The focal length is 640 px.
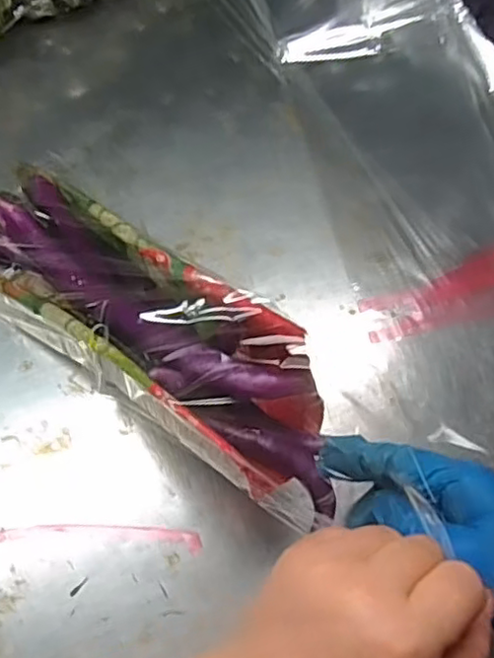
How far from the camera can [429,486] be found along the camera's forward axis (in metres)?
0.306

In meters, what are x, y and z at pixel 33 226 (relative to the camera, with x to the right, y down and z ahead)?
(-0.177, -0.081, 0.536)

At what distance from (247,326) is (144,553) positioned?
0.684ft

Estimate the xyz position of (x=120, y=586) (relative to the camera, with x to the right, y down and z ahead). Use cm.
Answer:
(-9.8, 20.1, 47.0)

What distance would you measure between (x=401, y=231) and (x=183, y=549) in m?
0.352

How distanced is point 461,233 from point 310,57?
239mm

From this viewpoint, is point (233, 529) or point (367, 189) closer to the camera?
point (233, 529)

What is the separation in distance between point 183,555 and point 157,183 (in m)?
0.343

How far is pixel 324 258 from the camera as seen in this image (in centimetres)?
60.3

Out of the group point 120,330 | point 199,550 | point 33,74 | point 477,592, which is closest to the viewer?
point 477,592

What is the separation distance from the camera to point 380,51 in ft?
2.293

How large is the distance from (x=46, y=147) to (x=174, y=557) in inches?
15.86

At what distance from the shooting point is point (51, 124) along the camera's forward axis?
647 millimetres

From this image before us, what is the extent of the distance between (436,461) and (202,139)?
44.0 cm

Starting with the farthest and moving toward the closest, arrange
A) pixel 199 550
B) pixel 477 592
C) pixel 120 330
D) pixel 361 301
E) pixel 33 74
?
1. pixel 33 74
2. pixel 361 301
3. pixel 199 550
4. pixel 120 330
5. pixel 477 592

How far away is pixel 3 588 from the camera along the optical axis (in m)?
0.462

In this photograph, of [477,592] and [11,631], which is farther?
[11,631]

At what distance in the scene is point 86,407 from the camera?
0.527 m

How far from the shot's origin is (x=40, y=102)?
66.4 cm

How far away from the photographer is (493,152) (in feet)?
2.176

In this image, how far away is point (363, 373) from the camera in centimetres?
56.2

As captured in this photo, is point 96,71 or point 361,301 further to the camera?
point 96,71

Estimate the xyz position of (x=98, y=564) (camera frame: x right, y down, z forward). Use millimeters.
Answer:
(-117, 186, 475)
